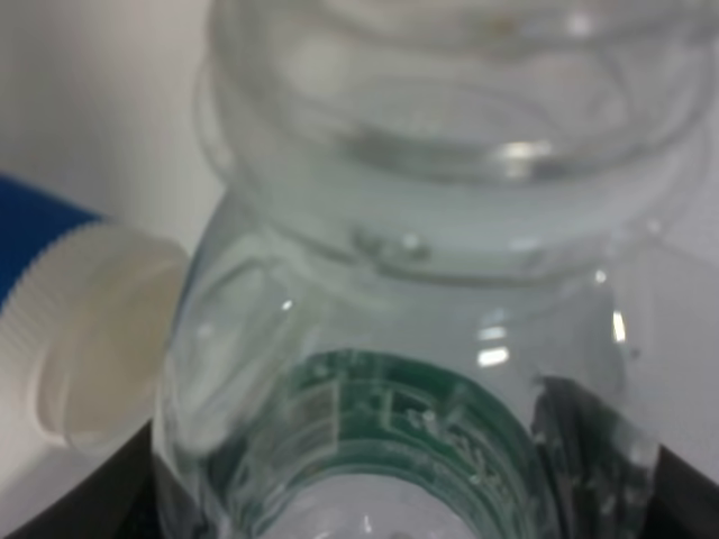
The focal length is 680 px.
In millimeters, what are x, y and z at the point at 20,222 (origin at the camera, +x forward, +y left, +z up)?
(243, 120, 17)

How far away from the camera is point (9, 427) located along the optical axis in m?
0.36

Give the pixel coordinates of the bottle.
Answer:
(427, 338)

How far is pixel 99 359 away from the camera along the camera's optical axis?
241mm

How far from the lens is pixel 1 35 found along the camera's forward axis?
242 mm

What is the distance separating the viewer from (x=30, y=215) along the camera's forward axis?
0.808 ft

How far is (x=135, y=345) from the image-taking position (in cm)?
25.8

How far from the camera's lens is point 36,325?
22.2 centimetres

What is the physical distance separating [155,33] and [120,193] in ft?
0.26

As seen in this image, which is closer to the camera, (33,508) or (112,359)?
(112,359)

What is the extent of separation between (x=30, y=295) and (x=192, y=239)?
0.20 meters

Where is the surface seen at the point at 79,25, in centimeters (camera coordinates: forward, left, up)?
(27.1, 11.1, 9.6)

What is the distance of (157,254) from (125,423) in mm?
71

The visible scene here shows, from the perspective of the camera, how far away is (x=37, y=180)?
289 millimetres

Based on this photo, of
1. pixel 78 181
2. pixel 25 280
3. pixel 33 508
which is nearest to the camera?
pixel 25 280

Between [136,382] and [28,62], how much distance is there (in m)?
0.13

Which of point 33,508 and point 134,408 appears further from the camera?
point 33,508

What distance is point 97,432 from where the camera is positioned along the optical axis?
25.0 cm
